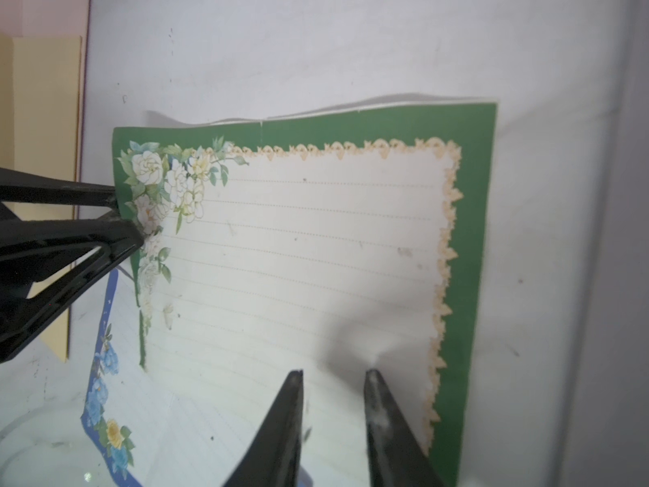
Depth to the tan envelope at (44,127), please. In mm, please. Use a full sentence. The z-distance from the camera to the tan envelope at (44,127) is 204mm.
Is it the case that the spot at pixel (156,130) lies farther from the camera than the letter paper at (309,235)? yes
Can you tell how far the spot at pixel (260,22) is from the camera in mm? Use a full sentence. The camera sees the spot at pixel (260,22) at a depth of 107mm.
How far does the camera sit from the spot at pixel (164,225) in mm? Use a full sentence. The spot at pixel (164,225) appears at a camera distance of 145mm.
What is the depth value of the spot at pixel (81,133) in mm? Use a full sentence. The estimated depth of the spot at pixel (81,133) from the camera is 183mm.
Between the spot at pixel (460,365) and the spot at pixel (260,51), what's closest to the camera? Use a full sentence. The spot at pixel (460,365) and the spot at pixel (260,51) differ in depth, and the closer of them is the spot at pixel (460,365).
